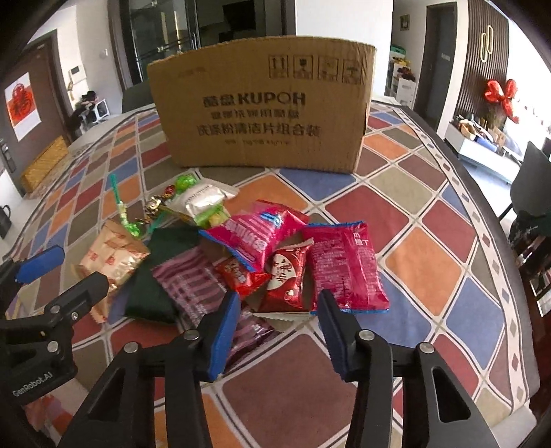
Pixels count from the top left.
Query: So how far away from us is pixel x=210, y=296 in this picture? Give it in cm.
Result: 13.3
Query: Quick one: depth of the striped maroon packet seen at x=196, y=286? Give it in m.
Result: 0.137
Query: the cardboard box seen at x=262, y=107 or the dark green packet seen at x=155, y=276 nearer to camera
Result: dark green packet
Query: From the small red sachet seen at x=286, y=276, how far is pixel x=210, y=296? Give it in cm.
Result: 5.3
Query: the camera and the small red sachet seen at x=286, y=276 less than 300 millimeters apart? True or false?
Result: true
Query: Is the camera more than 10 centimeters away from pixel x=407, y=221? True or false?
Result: true
